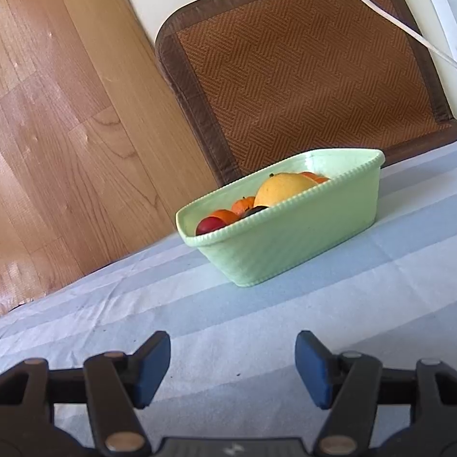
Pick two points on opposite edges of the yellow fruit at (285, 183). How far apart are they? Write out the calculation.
Physical size ≈ 4.4 cm
Opposite edges: (255, 198), (304, 175)
Size in the image = √((304 − 255)² + (198 − 175)²) = 54 px
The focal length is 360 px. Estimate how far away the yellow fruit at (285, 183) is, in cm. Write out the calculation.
Depth = focal length × physical size / size in the image = 360 × 4.4 / 54 = 29.3 cm
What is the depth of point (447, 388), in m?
0.07
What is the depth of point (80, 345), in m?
0.31
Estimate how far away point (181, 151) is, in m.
0.51
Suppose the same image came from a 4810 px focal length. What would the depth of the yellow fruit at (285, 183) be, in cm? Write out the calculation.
Depth = focal length × physical size / size in the image = 4810 × 4.4 / 54 = 391.9 cm
